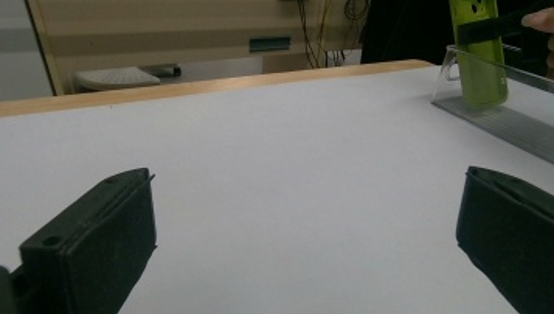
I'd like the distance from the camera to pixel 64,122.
about 33.2 centimeters
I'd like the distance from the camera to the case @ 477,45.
about 41.1 centimeters
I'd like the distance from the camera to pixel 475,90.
about 39.1 centimeters
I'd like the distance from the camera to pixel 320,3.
about 156.5 centimeters
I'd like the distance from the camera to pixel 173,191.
about 25.6 centimeters
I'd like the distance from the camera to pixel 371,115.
about 40.1 centimeters
